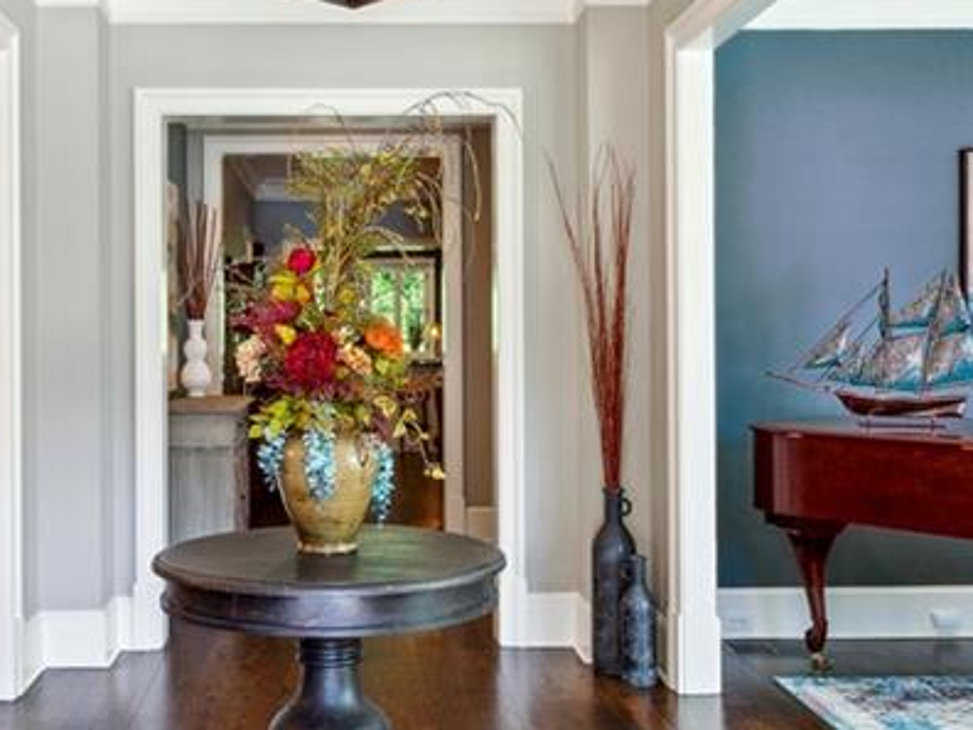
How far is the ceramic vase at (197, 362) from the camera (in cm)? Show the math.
Edges: (198, 319), (197, 396)
True span ~ 36.6 cm
Span in pixels = sqrt((198 - 197)**2 + (396 - 319)**2) = 77 px
Focal length ~ 1120 px
Distance from the camera = focal length * true span / span in pixels = 1120 * 36.6 / 77 = 532.4 cm
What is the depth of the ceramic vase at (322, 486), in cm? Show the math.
Edges: (328, 430), (328, 555)
True span ~ 27.6 cm
Span in pixels = 555 - 430 = 125 px
Distance from the camera = focal length * true span / span in pixels = 1120 * 27.6 / 125 = 247.3 cm
